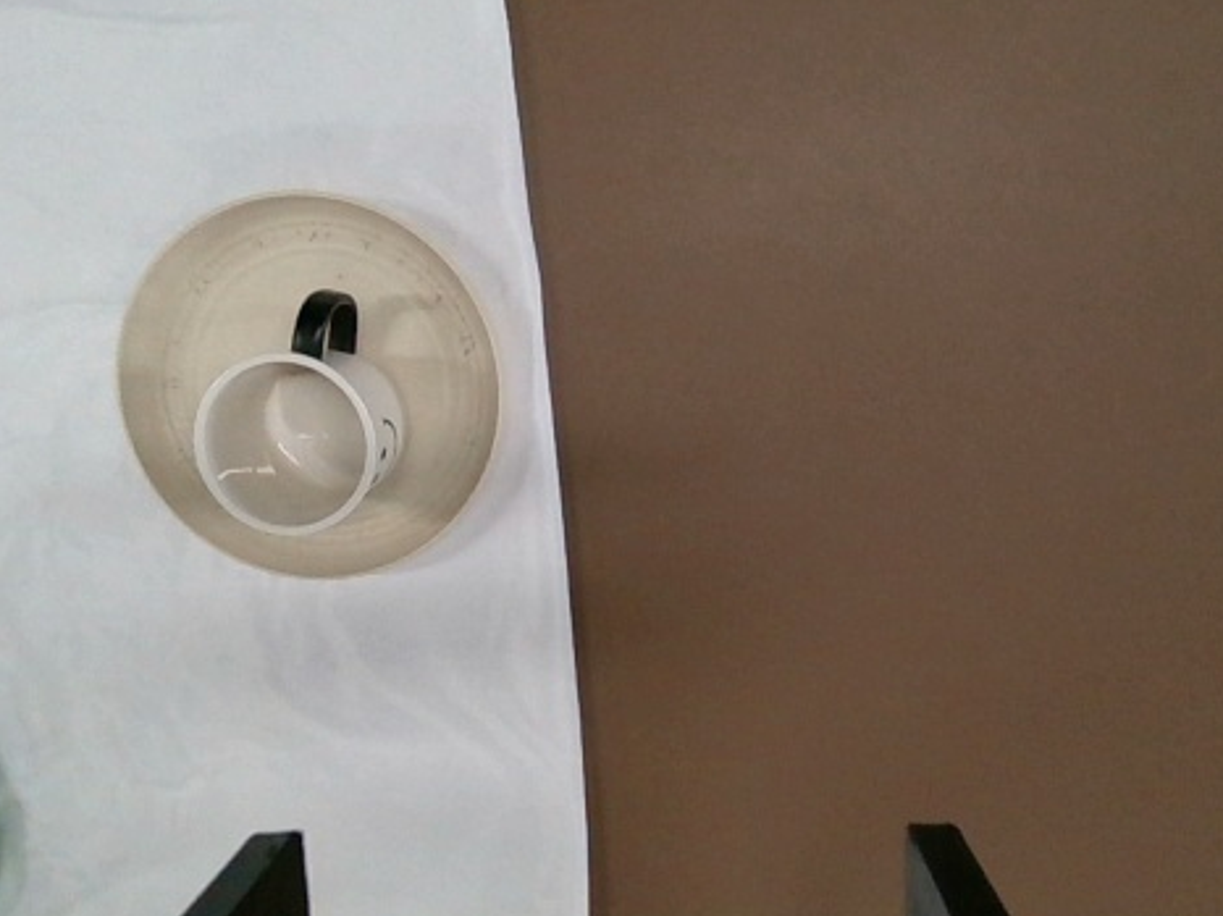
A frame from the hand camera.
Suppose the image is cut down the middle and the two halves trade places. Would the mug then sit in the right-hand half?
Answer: yes
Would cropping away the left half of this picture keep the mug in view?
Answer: no
